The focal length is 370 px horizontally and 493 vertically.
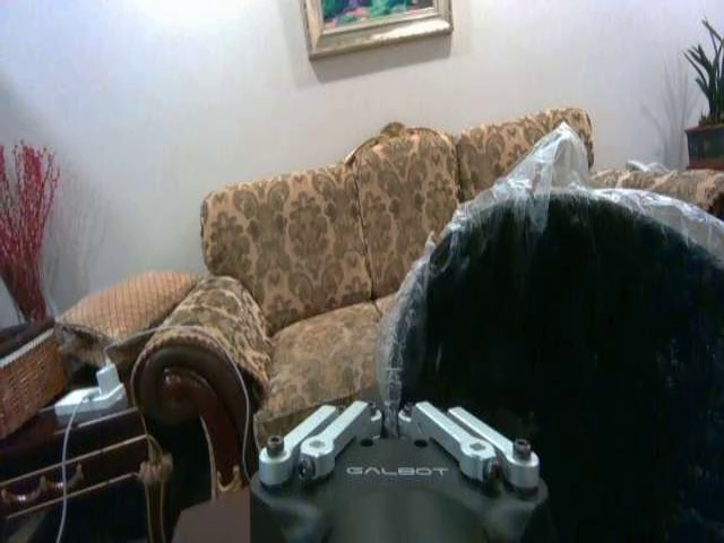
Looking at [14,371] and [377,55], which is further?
[377,55]

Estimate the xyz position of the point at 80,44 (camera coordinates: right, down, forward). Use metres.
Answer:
(-1.332, -0.806, 1.701)

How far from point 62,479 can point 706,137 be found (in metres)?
3.331

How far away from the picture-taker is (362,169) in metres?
1.793

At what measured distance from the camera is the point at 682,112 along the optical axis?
2380 millimetres

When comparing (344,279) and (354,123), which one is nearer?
(344,279)

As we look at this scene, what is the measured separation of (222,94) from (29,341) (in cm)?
113.2

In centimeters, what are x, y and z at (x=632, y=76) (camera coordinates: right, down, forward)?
(166.7, -93.1, 227.2)

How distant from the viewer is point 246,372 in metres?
1.189

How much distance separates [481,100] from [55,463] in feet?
7.441

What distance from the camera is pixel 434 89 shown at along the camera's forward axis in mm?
2067

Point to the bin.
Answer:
(566, 375)

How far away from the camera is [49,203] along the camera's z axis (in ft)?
5.677

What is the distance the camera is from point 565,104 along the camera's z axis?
221.2 cm

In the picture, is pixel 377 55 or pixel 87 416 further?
pixel 377 55

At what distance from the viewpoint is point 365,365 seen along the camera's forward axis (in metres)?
1.233

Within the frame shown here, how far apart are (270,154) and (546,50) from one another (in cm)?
166.3

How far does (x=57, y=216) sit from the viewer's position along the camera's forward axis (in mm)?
1779
